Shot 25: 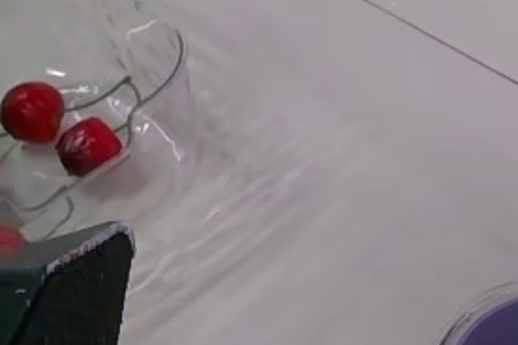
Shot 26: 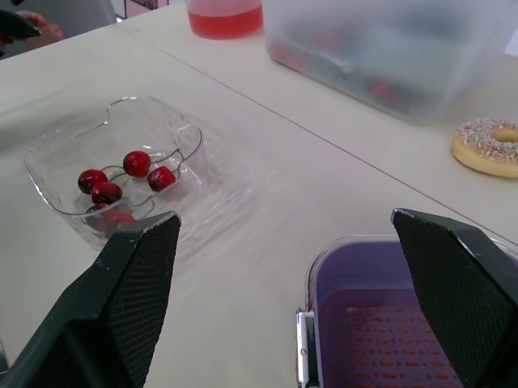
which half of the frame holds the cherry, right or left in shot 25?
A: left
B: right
A

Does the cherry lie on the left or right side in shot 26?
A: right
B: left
B

